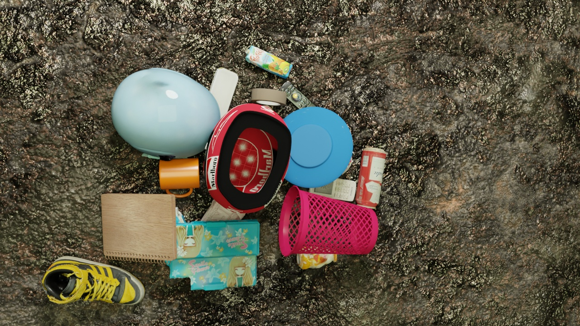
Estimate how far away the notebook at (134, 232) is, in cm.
103.1
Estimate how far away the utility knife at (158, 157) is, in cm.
109.4
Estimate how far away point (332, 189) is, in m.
1.171
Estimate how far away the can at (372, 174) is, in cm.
118.4
